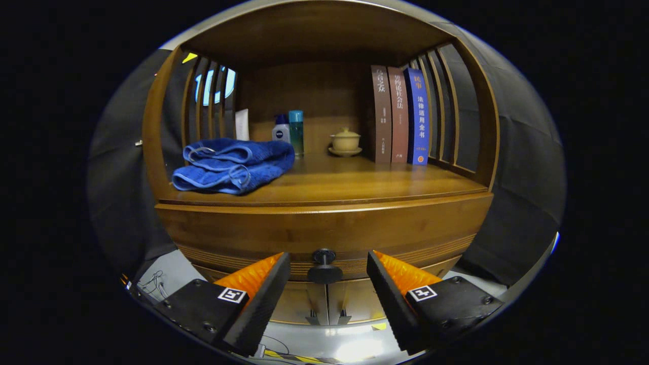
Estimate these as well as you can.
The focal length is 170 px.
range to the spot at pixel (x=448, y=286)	5.8cm.
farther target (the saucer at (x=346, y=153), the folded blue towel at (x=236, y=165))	The saucer.
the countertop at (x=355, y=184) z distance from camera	21.8cm.
